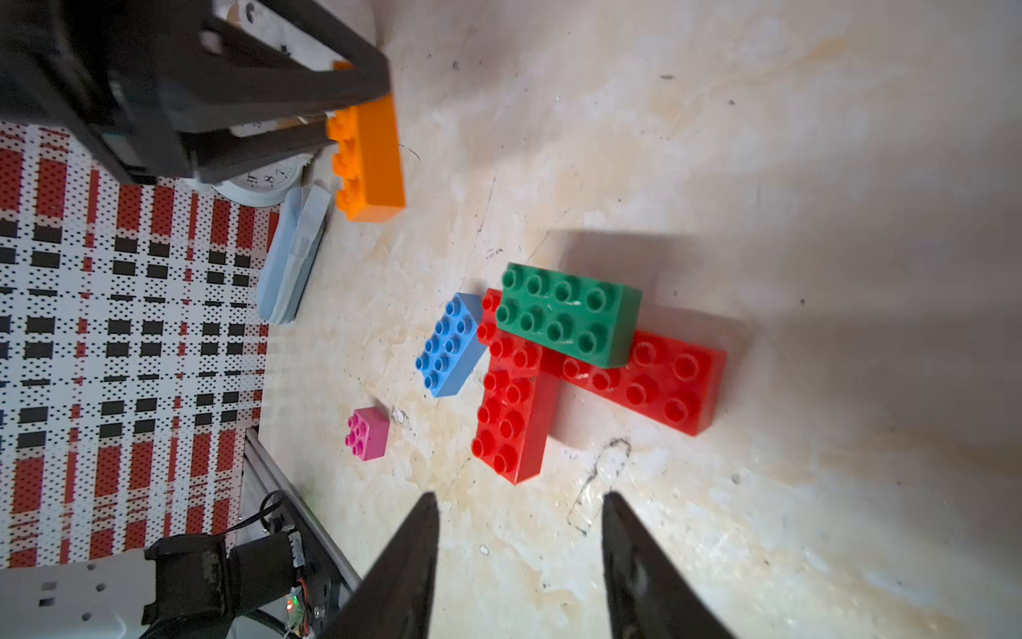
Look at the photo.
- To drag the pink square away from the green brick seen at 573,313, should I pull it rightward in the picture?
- No.
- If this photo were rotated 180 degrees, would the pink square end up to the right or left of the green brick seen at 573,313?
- Right.
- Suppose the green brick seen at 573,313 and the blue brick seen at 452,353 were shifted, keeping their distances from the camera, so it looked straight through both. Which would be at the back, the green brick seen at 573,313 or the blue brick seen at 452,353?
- The blue brick.
